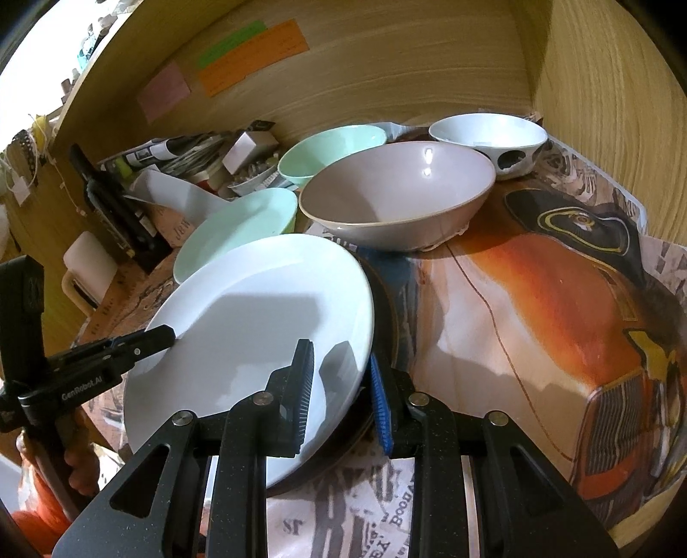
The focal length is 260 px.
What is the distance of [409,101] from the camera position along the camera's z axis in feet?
1.039

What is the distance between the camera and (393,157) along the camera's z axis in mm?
243

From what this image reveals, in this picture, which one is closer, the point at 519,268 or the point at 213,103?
the point at 519,268

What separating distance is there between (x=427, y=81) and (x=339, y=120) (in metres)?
0.154

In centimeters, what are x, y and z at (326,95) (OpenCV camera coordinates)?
(-1.4, -29.3, 33.6)

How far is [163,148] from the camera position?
1.021 ft

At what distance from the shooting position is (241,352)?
0.549ft

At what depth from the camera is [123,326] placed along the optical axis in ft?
0.929

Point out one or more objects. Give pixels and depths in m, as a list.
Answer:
- small white bowl [489, 137]: 0.270 m
- grey-pink bowl [394, 193]: 0.251 m
- dark plate [386, 318]: 0.147 m

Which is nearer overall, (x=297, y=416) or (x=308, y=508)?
(x=297, y=416)

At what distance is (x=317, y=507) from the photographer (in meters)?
0.095

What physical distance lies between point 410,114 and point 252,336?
14.74 inches

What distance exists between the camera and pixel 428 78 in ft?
0.917

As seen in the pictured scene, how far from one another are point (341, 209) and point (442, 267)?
0.342 feet

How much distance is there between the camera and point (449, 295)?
15.8 cm

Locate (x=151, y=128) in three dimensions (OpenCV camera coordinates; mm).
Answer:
(-407, -345, 402)

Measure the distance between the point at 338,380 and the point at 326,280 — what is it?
72mm

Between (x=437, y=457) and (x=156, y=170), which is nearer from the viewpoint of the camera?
(x=437, y=457)
